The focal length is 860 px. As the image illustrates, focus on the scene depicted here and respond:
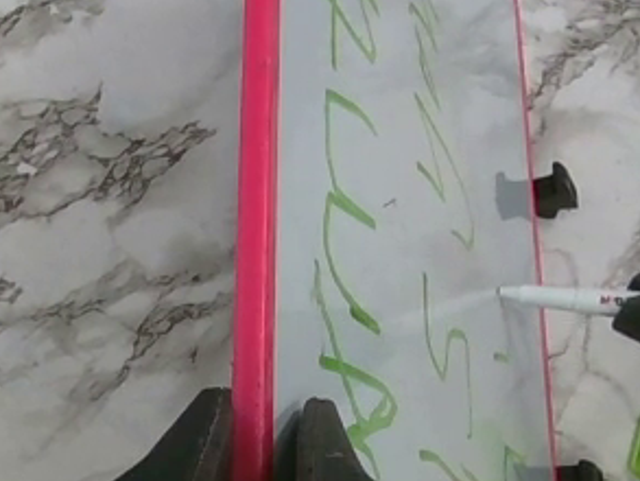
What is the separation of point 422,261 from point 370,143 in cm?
4.2

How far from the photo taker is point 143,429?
1.172 ft

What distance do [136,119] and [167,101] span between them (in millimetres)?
19

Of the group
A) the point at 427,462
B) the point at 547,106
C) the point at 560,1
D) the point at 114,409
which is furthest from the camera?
the point at 560,1

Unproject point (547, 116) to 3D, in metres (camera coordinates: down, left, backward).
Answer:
(-0.070, -0.129, -0.499)

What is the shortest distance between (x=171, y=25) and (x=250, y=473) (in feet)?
1.146

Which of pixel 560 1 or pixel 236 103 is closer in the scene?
pixel 236 103

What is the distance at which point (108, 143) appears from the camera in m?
0.402

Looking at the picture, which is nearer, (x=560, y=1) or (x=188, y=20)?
(x=188, y=20)

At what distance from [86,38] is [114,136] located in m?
0.054

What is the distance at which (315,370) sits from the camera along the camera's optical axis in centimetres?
15.5

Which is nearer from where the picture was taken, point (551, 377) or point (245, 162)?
point (245, 162)

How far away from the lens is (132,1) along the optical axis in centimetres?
43.5

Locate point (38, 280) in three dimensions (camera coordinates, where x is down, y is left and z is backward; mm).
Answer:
(18, 122, -367)

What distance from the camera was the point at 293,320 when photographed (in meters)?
0.149

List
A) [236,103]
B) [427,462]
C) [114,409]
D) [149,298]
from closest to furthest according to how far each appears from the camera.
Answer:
[427,462], [114,409], [149,298], [236,103]

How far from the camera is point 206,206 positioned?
406mm

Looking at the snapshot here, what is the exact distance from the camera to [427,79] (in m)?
0.271

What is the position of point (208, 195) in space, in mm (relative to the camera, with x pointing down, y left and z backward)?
(-21, 53, -409)

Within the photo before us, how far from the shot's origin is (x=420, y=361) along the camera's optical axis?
21.8 cm

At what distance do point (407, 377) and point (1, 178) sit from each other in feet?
0.801

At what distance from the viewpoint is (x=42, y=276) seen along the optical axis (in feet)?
1.207

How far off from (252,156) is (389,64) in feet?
0.304
